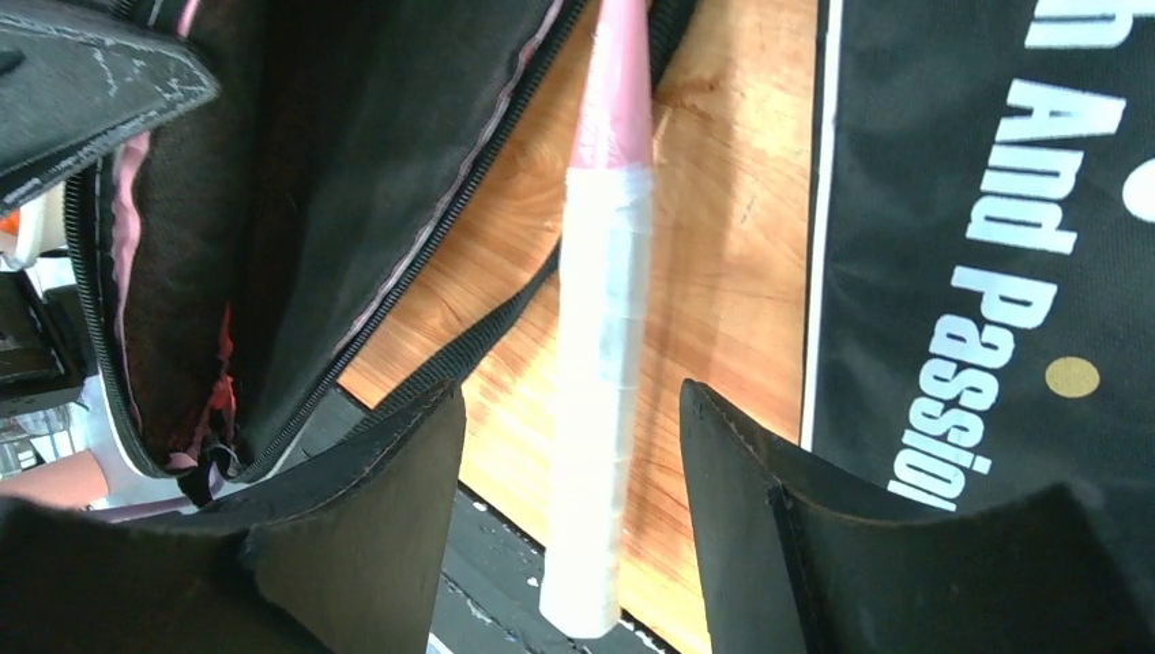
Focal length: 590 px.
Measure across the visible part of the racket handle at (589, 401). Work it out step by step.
Real span ≈ 2.4 cm
Edge pixels: (556, 399), (635, 405)
Span in the image = √((635 - 556)² + (405 - 399)²) = 79 px
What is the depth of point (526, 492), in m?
0.27
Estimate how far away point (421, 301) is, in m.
0.27
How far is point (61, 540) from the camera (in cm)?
3.7
